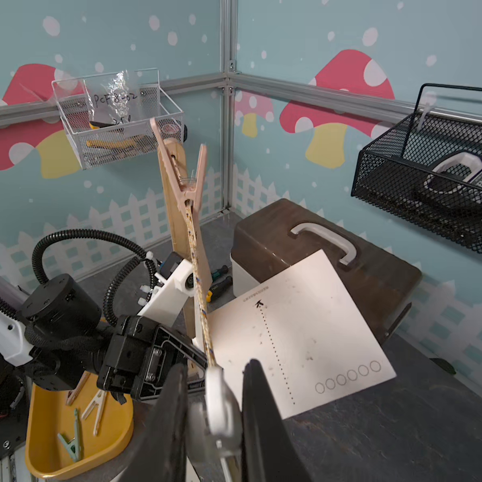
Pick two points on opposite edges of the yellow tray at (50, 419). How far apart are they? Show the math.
Real span: about 17.7 cm
Opposite edges: (28, 426), (132, 428)
Span in pixels = sqrt((132 - 28)^2 + (428 - 426)^2) = 104 px
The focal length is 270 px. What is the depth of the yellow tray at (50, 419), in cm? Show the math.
Depth = focal length * real span / span in pixels = 270 * 17.7 / 104 = 46.0 cm
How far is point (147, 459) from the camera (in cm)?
5.8
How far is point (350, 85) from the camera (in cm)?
56.6
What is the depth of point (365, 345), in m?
0.188
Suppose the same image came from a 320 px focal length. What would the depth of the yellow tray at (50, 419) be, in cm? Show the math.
Depth = focal length * real span / span in pixels = 320 * 17.7 / 104 = 54.5 cm
